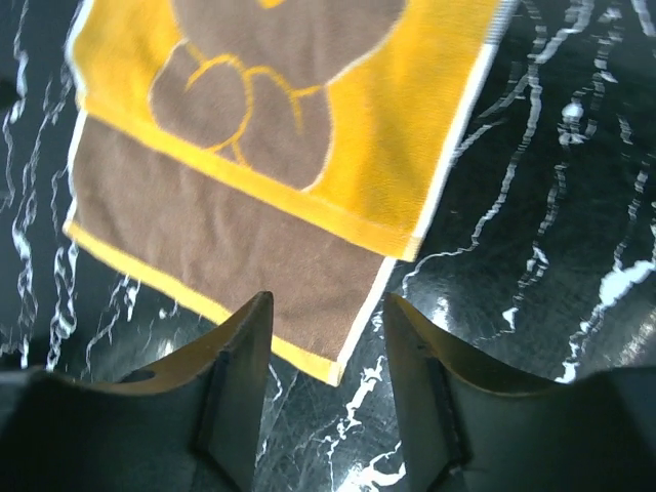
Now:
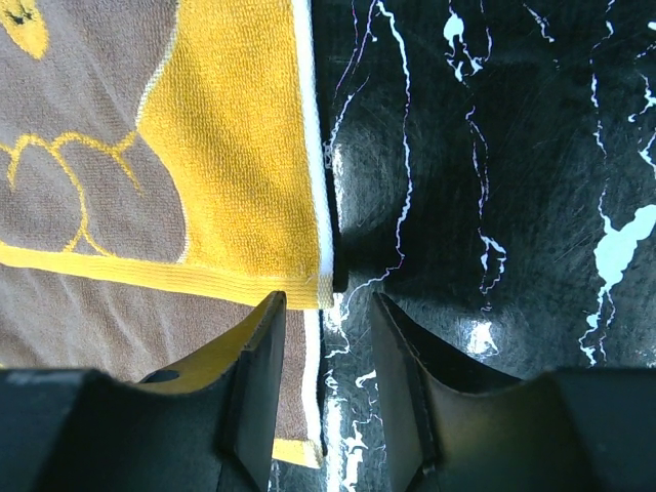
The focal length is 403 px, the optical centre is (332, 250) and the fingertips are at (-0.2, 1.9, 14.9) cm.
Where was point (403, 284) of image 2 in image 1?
[466, 263]
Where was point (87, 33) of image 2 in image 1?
[327, 8]
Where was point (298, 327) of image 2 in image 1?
[375, 269]
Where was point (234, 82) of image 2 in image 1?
[414, 85]
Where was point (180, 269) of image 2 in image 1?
[302, 196]
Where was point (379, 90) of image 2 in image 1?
[508, 129]
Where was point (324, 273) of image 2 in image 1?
[416, 235]
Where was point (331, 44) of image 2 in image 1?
[489, 89]
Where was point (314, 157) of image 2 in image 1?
[445, 155]
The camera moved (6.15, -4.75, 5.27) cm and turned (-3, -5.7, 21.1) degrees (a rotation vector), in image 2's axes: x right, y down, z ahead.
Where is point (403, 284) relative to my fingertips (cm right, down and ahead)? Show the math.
Same point in image 1: (466, 263)
Lens distortion: small
Corrected for the turn = (466, 263) rotated by (3, 5.7, -21.1) degrees = (503, 184)
Shift in x = 503 − 403 = 100 px
Pixels from centre = 503 − 332 = 171 px
Depth = (focal length × move right − pixels from centre × move ahead) ÷ shift = (403 × 6.15 − 171 × 5.27) ÷ 100 = (2478.45 − 901.17) ÷ 100 = 1577.28 ÷ 100 = 15.8 cm
Right of the camera = (x − centre x) × depth ÷ focal length = (403 − 332) × 15.8 ÷ 403 = 2.8 cm
Down from the camera = (y − centre y) × depth ÷ focal length = (284 − 250) × 15.8 ÷ 403 = 1.3 cm
From the fingertips = (right, down, depth) − fingertips = (2.8, 1.3, 15.8) − (-0.2, 1.9, 14.9) = (3.0, -0.6, 0.9) cm
If I closed now, would that point be between the fingertips? maybe
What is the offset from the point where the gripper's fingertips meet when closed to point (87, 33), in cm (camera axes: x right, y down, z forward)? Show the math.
Same point in image 1: (327, 8)
Lens distortion: small
Corrected for the turn = (327, 8) rotated by (3, 5.7, -21.1) degrees = (274, -8)
Shift in x = 274 − 87 = 187 px
Pixels from centre = 274 − 332 = -58 px
Depth = (focal length × move right − pixels from centre × move ahead) ÷ shift = (403 × 6.15 − (-58) × 5.27) ÷ 187 = (2478.45 − (-305.66)) ÷ 187 = 2784.11 ÷ 187 = 14.9 cm
Right of the camera ≈ -9.2 cm
Down from the camera ≈ -8.2 cm
From the fingertips = (right, down, depth) − fingertips = (-9.2, -8.2, 14.9) − (-0.2, 1.9, 14.9) = (-9.0, -10.1, 0.0) cm
If I closed now, would that point be between the fingertips? no
